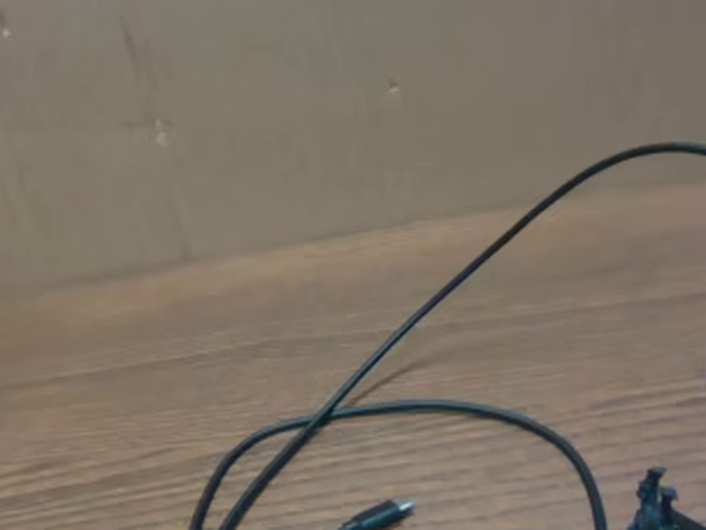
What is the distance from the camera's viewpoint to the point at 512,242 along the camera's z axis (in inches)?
22.53

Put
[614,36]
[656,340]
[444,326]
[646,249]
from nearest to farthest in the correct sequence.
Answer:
[656,340] < [444,326] < [646,249] < [614,36]

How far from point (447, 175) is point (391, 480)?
31.2cm

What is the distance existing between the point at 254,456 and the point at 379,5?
346 millimetres

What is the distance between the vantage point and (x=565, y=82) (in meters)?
0.590

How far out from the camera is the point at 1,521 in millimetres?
386

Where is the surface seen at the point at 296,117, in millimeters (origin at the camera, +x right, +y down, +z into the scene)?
(-47, -118, 601)

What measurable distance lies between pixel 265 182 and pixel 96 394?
22.9 cm

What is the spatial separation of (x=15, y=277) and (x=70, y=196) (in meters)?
0.103

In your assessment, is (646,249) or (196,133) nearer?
(646,249)

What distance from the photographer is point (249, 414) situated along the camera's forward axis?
0.437m

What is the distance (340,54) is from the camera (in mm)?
581

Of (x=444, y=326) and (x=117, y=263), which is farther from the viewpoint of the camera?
(x=117, y=263)

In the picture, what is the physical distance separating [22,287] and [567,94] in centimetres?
49.5

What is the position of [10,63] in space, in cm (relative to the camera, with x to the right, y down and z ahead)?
(-27.8, -16.4, 58.2)

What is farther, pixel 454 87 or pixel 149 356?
pixel 454 87

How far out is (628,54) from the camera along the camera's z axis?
581mm

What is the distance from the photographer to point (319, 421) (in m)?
0.414

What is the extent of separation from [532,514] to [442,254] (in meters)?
0.266

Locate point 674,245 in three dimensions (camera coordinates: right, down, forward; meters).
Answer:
(0.211, -0.013, 0.529)

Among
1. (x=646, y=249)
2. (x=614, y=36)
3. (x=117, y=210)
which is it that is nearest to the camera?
(x=646, y=249)

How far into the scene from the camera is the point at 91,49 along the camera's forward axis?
57.9 cm

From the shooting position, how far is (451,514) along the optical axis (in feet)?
1.128
